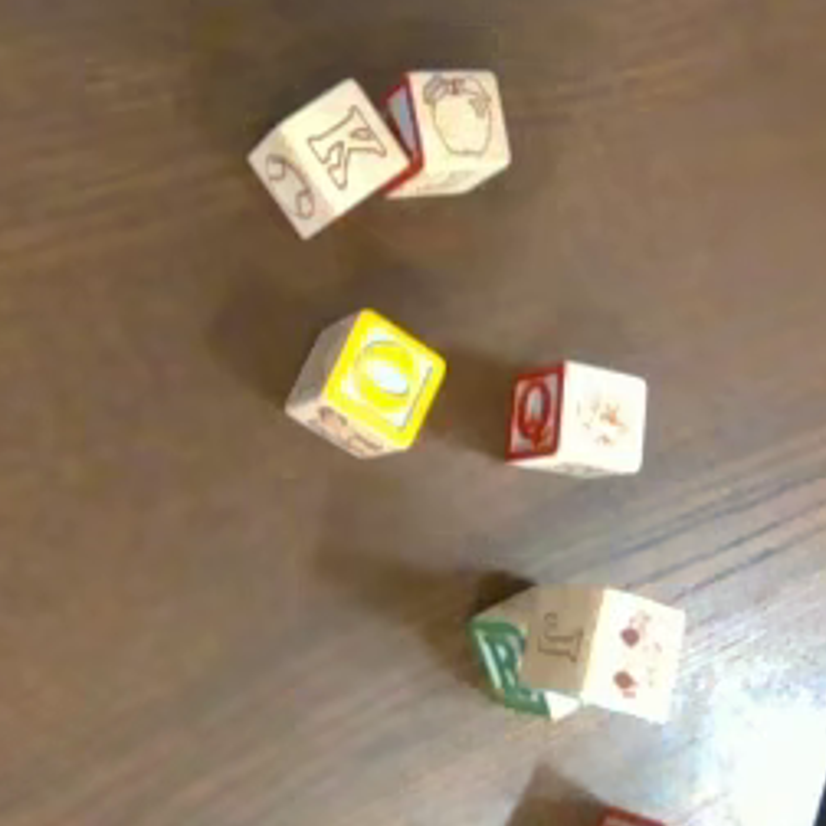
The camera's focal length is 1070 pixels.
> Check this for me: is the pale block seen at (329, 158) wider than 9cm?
nope
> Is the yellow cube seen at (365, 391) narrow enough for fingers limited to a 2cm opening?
nope
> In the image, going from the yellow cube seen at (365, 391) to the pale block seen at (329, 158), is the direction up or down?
up
